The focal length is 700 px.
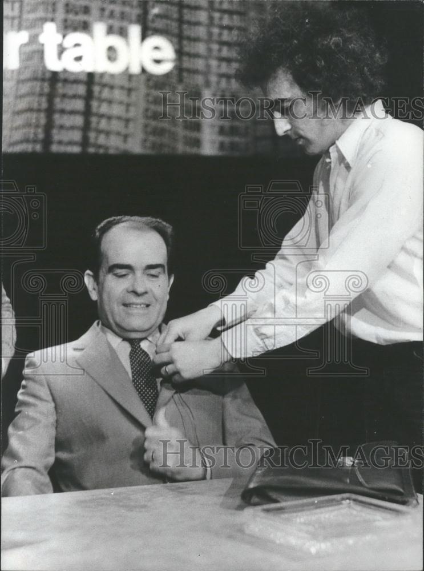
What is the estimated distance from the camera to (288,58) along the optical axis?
8.34ft

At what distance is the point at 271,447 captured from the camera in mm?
2555

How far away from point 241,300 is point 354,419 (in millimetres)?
609

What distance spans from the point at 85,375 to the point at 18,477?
41 cm

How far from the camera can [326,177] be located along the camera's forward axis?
258cm

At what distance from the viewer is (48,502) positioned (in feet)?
7.80

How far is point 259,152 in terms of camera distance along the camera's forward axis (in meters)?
2.55

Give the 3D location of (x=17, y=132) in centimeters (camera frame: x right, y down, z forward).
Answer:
(-68, -54, 247)

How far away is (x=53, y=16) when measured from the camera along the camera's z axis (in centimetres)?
247

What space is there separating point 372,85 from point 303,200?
1.60 feet

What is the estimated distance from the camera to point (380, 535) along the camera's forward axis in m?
2.15

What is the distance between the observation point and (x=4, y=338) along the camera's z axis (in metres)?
2.46

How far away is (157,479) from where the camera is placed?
2.47 m

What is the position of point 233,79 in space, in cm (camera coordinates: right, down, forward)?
(8, -74, 253)

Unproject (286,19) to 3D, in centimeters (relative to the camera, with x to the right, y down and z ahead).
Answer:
(27, -96, 252)

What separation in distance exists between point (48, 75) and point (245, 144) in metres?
0.74

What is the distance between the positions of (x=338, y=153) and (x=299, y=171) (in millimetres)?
155

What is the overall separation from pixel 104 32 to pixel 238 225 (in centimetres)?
83
